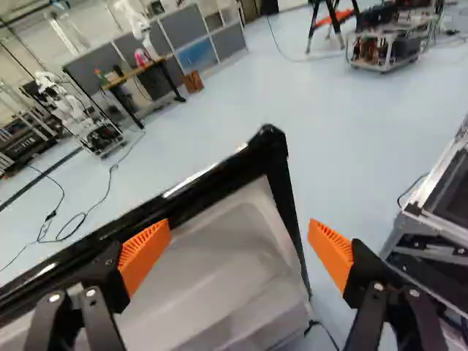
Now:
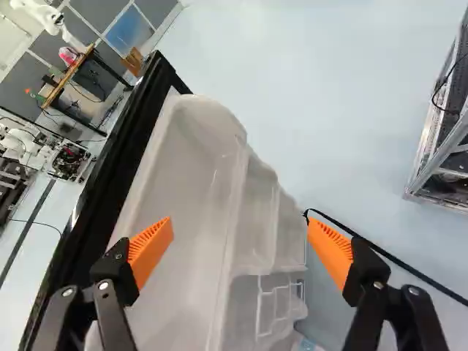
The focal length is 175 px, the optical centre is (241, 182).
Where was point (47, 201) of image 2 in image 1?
[67, 162]
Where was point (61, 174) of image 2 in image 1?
[90, 145]
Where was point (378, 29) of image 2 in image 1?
[397, 124]
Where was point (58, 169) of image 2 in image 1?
[90, 140]
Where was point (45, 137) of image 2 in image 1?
[93, 112]
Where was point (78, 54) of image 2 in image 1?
[150, 59]
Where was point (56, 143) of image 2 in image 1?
[99, 120]
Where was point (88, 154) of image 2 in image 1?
[121, 138]
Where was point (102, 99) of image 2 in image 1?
[153, 100]
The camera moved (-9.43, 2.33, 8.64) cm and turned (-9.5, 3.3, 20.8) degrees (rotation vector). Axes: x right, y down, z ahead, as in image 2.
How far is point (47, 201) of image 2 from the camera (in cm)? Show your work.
Match in image 1: (67, 162)
Lens distortion: too large to triangulate
Estimated depth ≈ 284.3 cm
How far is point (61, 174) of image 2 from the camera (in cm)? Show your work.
Match in image 1: (90, 145)
Lens distortion: too large to triangulate
Estimated depth ≈ 224.8 cm
